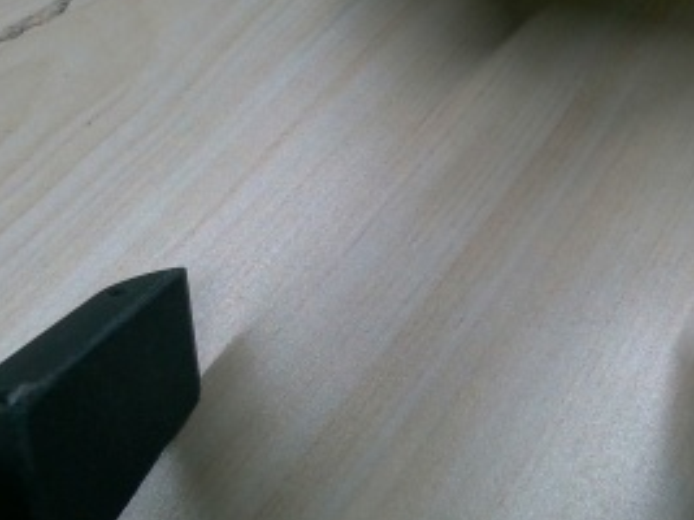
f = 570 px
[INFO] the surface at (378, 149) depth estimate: 12 cm
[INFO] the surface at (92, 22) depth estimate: 15 cm
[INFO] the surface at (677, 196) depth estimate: 11 cm
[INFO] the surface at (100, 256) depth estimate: 12 cm
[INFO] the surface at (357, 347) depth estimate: 10 cm
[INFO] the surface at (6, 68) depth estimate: 14 cm
